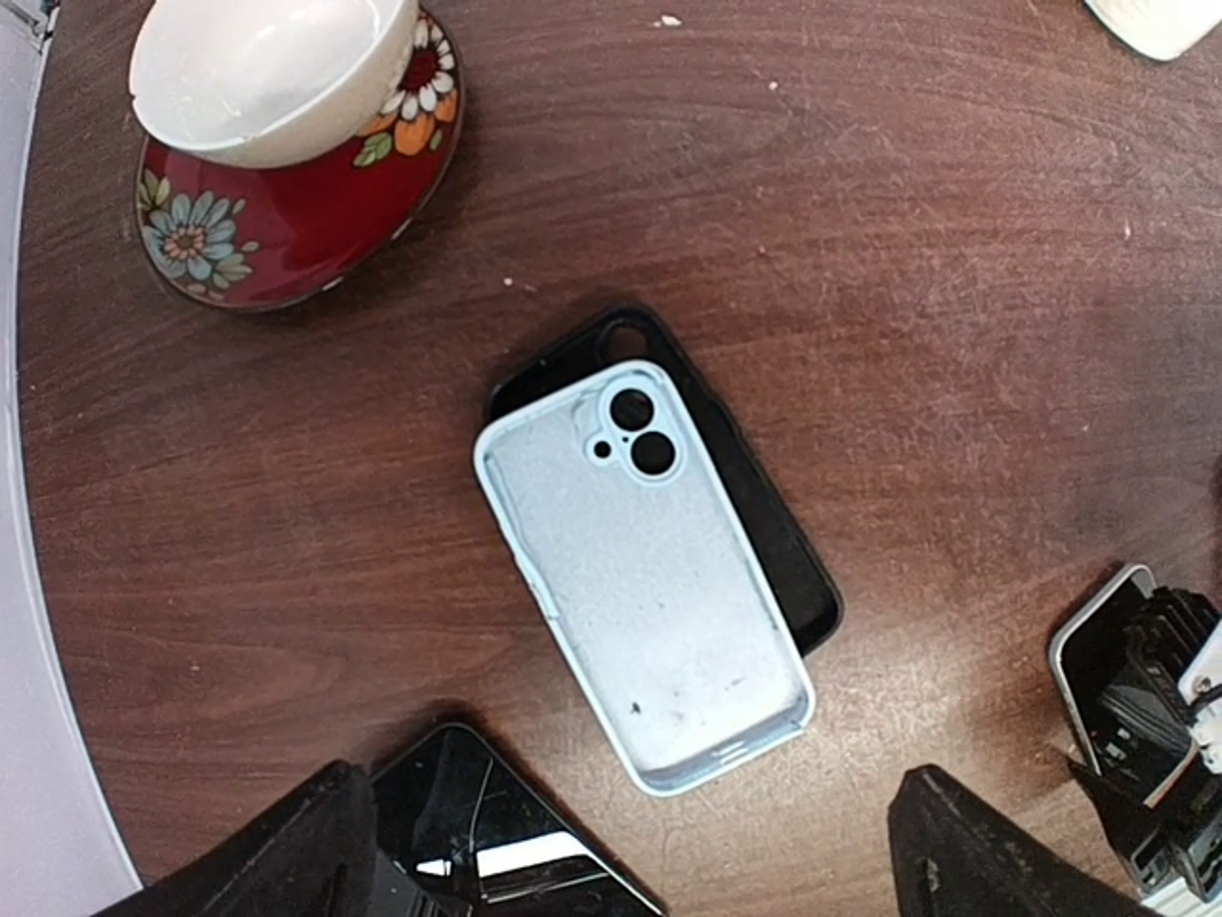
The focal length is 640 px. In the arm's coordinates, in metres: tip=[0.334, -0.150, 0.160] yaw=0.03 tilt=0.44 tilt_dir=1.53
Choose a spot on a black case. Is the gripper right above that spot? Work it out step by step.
Black case: pixel (625, 333)
Going straight down, the gripper lands at: (622, 630)
Error right in the picture: about 0.000 m
Error up in the picture: about 0.109 m
Picture right, in the arm's axes = (cos(yaw), sin(yaw)) = (cos(0.03), sin(0.03)) = (1.000, 0.030)
Picture up, in the arm's axes = (-sin(yaw), cos(yaw)) = (-0.030, 1.000)
Move = error right * picture right + error up * picture up = 0.000 * (1.000, 0.030) + 0.109 * (-0.030, 1.000) = (-0.003, 0.109) m
Goal = tip + move = (0.334, -0.150) + (-0.003, 0.109) = (0.331, -0.041) m
Distance to move = sqrt((-0.003)^2 + 0.109^2) = 0.109 m
Lined up (within 0.02 m)? 0.109 >= 0.02, so no
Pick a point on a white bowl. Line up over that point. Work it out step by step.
White bowl: pixel (252, 85)
Going straight down, the gripper lands at: (622, 630)
Error right in the picture: about -0.158 m
Error up in the picture: about 0.220 m
Picture right, in the arm's axes = (cos(yaw), sin(yaw)) = (cos(0.03), sin(0.03)) = (1.000, 0.030)
Picture up, in the arm's axes = (-sin(yaw), cos(yaw)) = (-0.030, 1.000)
Move = error right * picture right + error up * picture up = -0.158 * (1.000, 0.030) + 0.220 * (-0.030, 1.000) = (-0.165, 0.215) m
Goal = tip + move = (0.334, -0.150) + (-0.165, 0.215) = (0.169, 0.065) m
Distance to move = sqrt((-0.165)^2 + 0.215^2) = 0.271 m
Lined up to begin with (within 0.02 m)? 0.271 >= 0.02, so no
